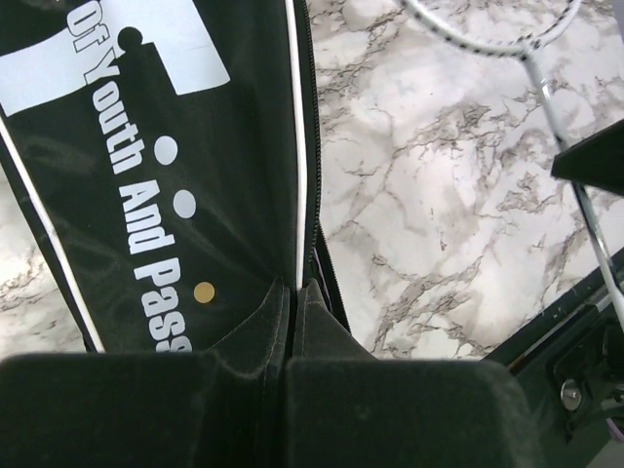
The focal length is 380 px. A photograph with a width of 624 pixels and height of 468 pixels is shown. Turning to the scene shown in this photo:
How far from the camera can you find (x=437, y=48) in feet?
1.15

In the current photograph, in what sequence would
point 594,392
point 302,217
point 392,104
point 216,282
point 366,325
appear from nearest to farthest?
point 302,217 < point 216,282 < point 366,325 < point 392,104 < point 594,392

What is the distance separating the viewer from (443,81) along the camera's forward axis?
1.145 ft

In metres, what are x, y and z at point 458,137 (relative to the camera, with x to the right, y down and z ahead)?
(0.133, -0.093, 0.351)

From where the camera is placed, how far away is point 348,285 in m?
0.29

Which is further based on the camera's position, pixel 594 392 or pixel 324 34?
pixel 594 392

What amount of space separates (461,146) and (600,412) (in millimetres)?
307

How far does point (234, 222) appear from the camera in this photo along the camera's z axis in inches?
5.88

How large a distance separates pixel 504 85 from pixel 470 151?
0.09 metres

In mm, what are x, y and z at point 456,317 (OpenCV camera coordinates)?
(123, 68, 329)

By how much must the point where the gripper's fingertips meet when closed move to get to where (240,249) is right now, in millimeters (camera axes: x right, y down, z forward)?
(-23, -15, 0)

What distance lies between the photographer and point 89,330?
0.16 meters

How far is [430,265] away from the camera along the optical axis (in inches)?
12.69

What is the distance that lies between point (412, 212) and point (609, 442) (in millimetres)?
339

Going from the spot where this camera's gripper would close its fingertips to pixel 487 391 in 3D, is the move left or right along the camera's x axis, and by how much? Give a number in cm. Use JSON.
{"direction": "right", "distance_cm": 2.1}

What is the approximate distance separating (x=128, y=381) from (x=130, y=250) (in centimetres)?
13.9

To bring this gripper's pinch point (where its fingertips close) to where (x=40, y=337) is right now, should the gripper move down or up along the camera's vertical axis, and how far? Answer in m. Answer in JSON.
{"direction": "down", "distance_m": 0.035}

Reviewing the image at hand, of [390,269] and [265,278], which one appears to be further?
[390,269]

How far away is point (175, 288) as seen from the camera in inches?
6.04

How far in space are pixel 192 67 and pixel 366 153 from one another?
178mm

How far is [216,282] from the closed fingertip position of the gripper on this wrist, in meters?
0.03

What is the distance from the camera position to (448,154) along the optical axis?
34.3 centimetres

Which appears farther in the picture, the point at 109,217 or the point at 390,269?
the point at 390,269

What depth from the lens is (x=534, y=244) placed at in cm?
38.3

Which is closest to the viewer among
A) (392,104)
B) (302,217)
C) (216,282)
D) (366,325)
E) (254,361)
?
(254,361)

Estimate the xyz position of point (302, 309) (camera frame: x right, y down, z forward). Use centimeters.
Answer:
(-0.3, 2.0, 10.8)

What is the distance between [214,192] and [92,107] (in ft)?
0.22
